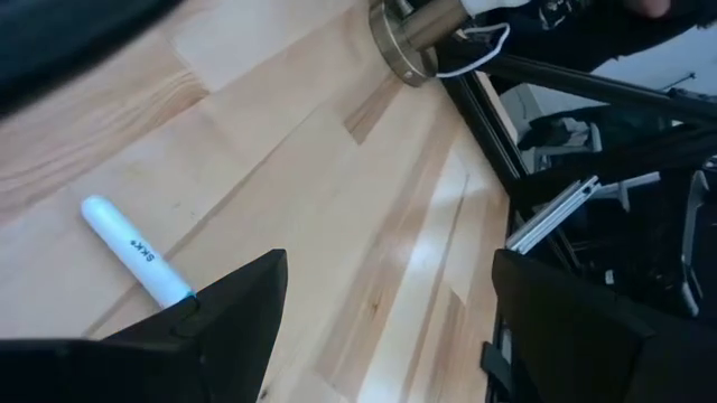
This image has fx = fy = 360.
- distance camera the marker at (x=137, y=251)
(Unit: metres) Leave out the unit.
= 0.140
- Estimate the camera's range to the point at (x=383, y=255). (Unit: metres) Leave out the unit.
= 0.266
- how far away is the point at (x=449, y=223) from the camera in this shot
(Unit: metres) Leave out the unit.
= 0.359
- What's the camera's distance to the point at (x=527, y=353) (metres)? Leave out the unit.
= 0.091
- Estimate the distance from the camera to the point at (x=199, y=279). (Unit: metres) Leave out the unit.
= 0.163
